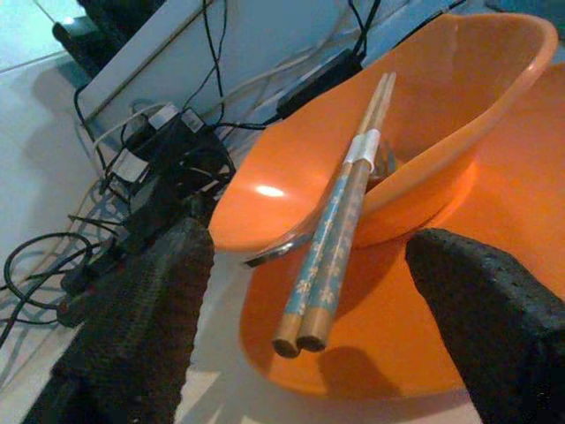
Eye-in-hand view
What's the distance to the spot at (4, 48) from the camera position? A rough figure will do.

59 cm

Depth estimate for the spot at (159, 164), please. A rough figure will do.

53 cm

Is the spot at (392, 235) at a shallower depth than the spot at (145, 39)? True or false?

true

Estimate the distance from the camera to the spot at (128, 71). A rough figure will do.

58 cm

